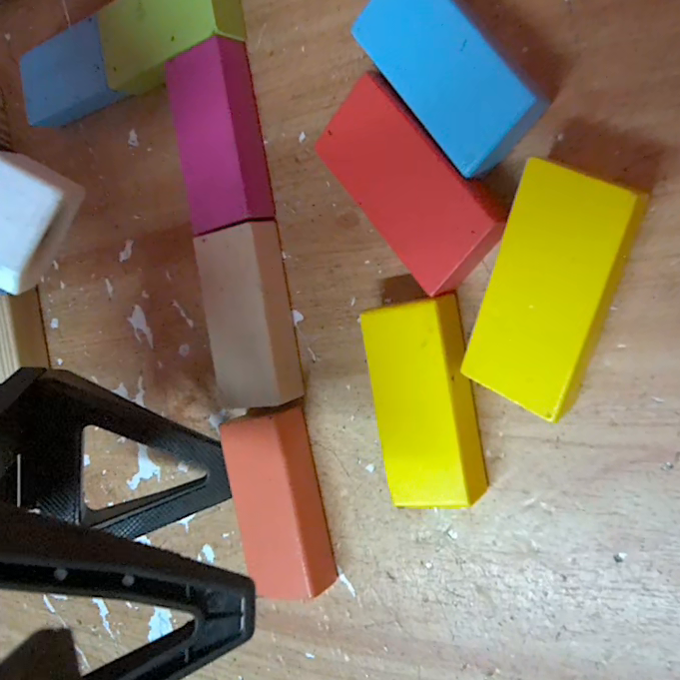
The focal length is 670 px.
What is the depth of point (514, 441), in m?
0.203
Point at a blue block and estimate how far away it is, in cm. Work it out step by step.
Location: (473, 102)
Edges: (404, 102), (481, 32)
Apparent span = √((481 − 404)² + (102 − 32)²) = 104 px
Physical span ≈ 2.8 cm
Depth = focal length × physical span ÷ apparent span = 670 × 2.8 ÷ 104 = 18.0 cm
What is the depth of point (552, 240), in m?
0.175
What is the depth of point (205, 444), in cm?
25.0
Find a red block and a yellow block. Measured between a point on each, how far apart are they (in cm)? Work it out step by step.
Red block: at (433, 210), depth ≈ 19.4 cm
Yellow block: at (573, 214), depth ≈ 17.2 cm
Offset in the image plane ≈ 3.5 cm
Depth offset = 19.4 − 17.2 = 2.2 cm
Distance = √(offset in the image plane² + depth offset²) = √(3.5² + 2.2²) = 4.1 cm
